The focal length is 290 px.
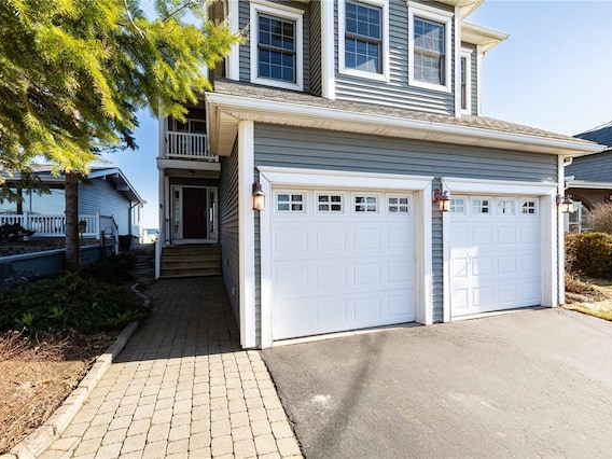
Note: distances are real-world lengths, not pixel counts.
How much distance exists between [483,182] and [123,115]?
572cm

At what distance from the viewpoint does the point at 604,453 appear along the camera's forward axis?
7.26 ft

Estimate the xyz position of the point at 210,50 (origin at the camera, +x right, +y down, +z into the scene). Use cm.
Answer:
(-102, -193, 312)

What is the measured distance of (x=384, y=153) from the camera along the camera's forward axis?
4.72 m

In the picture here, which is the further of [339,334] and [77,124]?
[339,334]

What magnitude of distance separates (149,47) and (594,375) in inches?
240

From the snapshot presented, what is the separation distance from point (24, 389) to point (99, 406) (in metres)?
0.79

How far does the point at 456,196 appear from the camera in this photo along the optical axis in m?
5.38

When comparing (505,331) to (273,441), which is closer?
(273,441)

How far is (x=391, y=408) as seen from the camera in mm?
2732

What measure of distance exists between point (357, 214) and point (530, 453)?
131 inches

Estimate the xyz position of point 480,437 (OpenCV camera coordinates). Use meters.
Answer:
(1.44, 1.72, 2.37)

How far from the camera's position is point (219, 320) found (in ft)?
17.4

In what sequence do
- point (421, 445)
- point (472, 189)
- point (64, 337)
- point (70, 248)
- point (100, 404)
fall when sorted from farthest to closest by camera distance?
point (70, 248) > point (472, 189) > point (64, 337) > point (100, 404) > point (421, 445)

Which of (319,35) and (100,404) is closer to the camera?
(100,404)

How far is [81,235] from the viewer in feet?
36.5

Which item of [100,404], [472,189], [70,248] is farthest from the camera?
[70,248]

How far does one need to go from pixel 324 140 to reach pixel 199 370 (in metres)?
3.55

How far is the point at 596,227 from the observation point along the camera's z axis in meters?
10.8

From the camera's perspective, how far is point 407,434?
240 centimetres

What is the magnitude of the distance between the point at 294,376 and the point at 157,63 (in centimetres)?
368

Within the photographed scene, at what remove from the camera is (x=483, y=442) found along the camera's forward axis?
232cm

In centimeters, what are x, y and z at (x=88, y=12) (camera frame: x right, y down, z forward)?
(-171, -171, 229)
